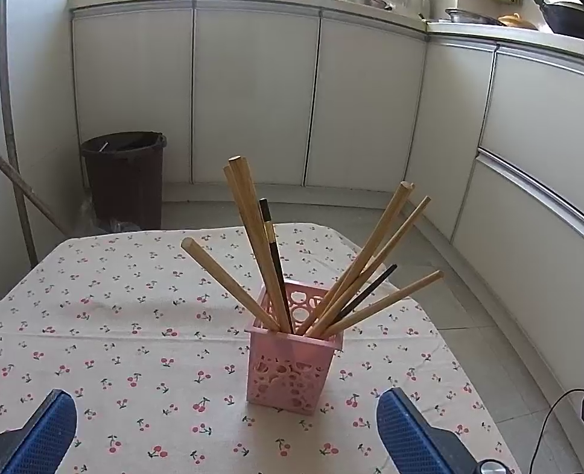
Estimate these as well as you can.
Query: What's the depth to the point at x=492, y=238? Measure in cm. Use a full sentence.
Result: The camera sees the point at x=492, y=238 at a depth of 93.2 cm.
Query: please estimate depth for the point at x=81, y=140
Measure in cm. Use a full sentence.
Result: The distance between the lens and the point at x=81, y=140 is 110.4 cm.
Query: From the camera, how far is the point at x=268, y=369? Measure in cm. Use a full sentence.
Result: The z-distance from the camera to the point at x=268, y=369 is 30.2 cm.
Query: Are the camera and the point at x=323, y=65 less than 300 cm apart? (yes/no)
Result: yes
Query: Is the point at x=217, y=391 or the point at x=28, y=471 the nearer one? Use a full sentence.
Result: For the point at x=217, y=391 versus the point at x=28, y=471, closer to the camera is the point at x=28, y=471.
